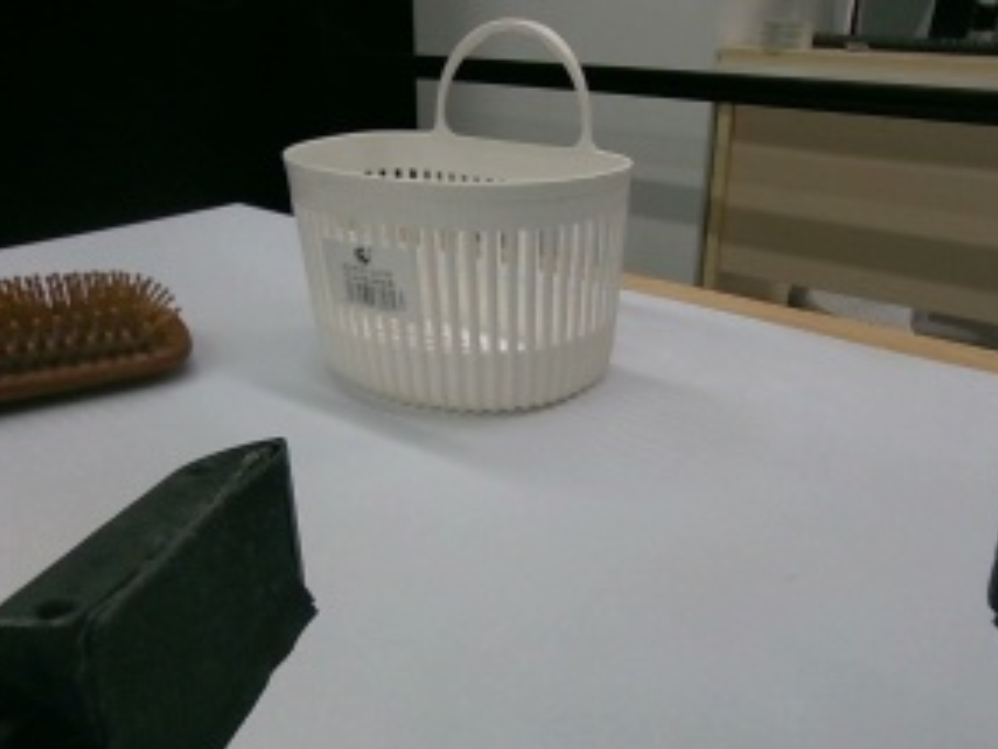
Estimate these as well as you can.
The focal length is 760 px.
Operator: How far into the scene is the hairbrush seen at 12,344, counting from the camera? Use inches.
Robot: 12.8
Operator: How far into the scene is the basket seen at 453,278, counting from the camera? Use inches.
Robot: 11.9
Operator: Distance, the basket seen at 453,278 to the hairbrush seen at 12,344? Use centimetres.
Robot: 19.8
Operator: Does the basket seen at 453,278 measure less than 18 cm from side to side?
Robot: yes
